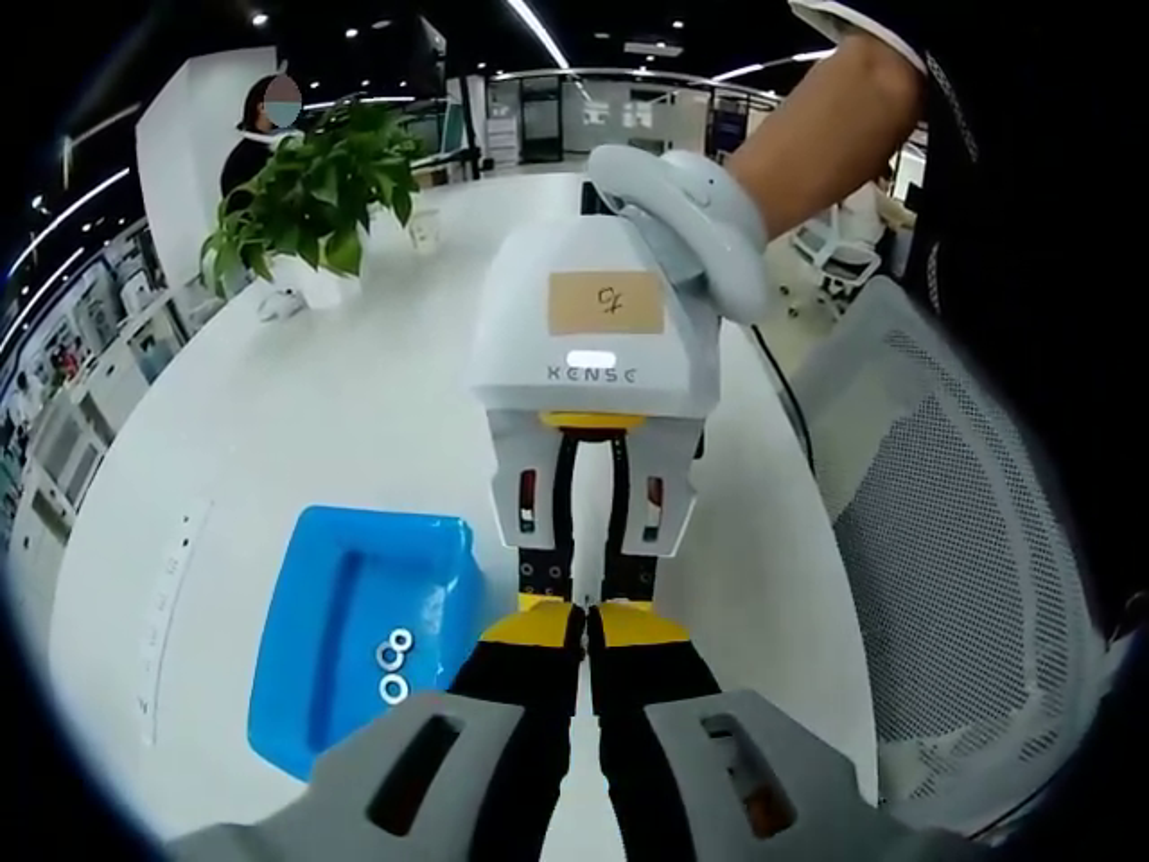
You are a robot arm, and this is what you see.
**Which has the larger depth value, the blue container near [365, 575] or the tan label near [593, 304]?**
Farther: the blue container

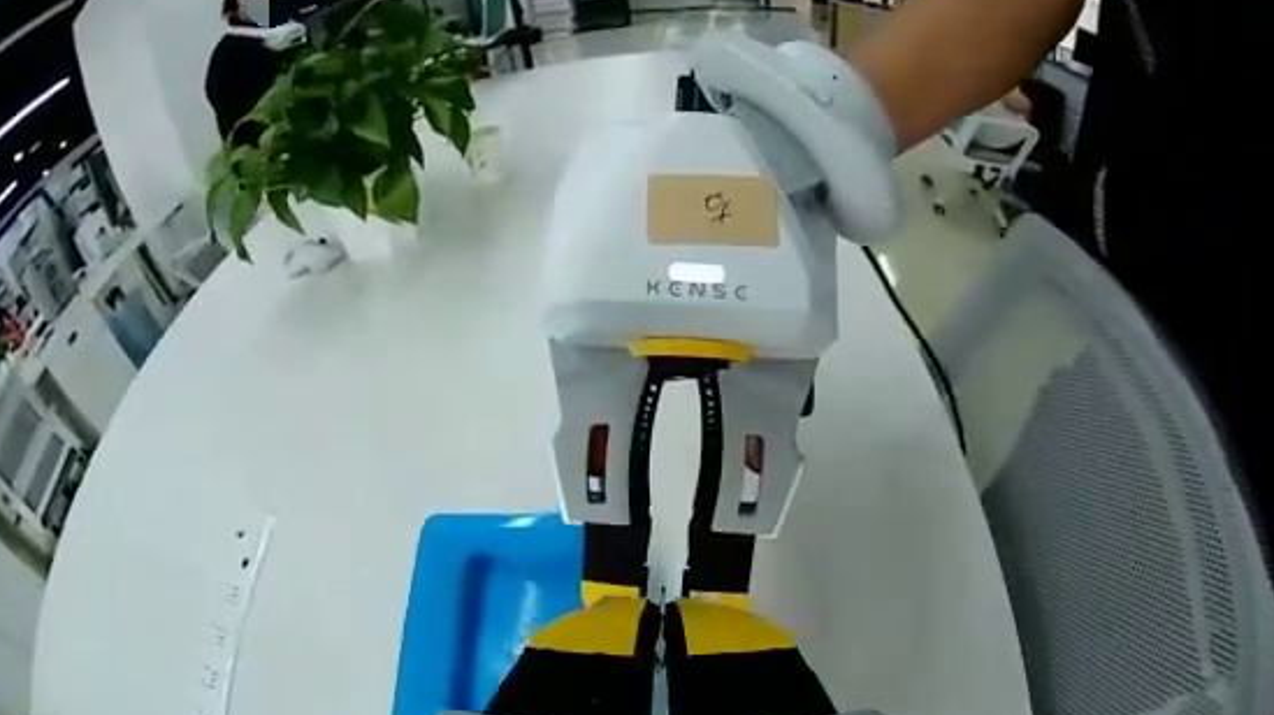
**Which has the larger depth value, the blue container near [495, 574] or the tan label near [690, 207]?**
Farther: the blue container

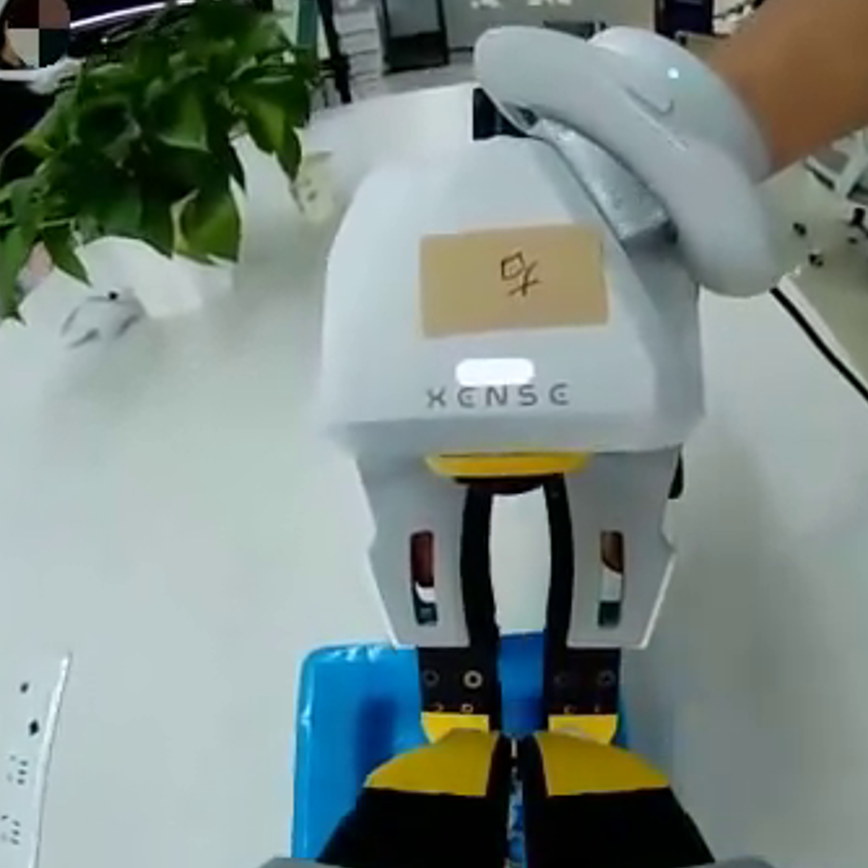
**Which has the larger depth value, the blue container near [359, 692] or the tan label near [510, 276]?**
Farther: the blue container

